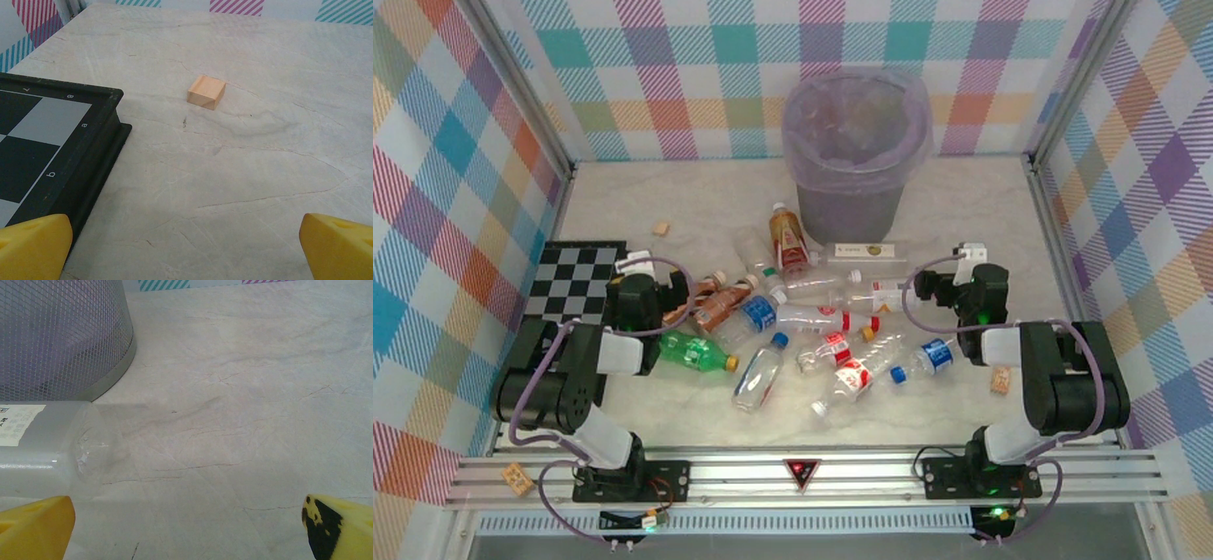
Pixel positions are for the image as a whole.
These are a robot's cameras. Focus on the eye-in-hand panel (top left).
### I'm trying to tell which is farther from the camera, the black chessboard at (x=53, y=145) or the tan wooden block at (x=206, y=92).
The tan wooden block

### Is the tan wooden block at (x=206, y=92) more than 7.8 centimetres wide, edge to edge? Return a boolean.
False

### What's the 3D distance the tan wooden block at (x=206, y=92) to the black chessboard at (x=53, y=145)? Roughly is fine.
14 centimetres

